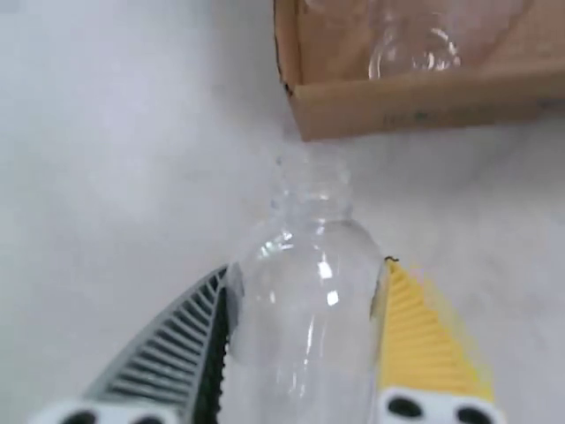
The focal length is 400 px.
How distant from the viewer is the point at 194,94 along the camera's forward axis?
0.192m

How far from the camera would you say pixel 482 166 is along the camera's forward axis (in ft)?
0.563

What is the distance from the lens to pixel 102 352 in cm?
18.4

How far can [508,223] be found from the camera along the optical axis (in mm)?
168

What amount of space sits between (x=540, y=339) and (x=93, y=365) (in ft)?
0.637

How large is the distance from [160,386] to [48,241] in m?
0.144

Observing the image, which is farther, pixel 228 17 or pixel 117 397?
pixel 228 17

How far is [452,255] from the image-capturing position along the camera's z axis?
0.170m

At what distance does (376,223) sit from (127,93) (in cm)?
13.5

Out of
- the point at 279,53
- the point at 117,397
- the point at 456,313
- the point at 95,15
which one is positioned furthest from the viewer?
the point at 95,15

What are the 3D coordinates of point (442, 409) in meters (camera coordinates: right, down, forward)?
(0.029, 0.035, 0.072)

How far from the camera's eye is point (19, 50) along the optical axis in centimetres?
20.7

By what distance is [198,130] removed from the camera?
18.9 centimetres

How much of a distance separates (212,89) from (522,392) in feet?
0.616

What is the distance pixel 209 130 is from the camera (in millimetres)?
189

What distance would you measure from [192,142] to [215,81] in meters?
0.031

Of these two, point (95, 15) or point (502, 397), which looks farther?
point (95, 15)

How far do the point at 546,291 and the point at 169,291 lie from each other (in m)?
0.162

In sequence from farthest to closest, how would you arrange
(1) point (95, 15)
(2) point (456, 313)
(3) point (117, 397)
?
(1) point (95, 15) → (2) point (456, 313) → (3) point (117, 397)

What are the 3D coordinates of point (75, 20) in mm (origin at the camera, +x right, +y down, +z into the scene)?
(-106, -99, 205)

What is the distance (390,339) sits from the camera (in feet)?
0.314

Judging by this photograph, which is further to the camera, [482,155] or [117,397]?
[482,155]

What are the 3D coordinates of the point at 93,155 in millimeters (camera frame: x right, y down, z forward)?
(-93, -29, 195)
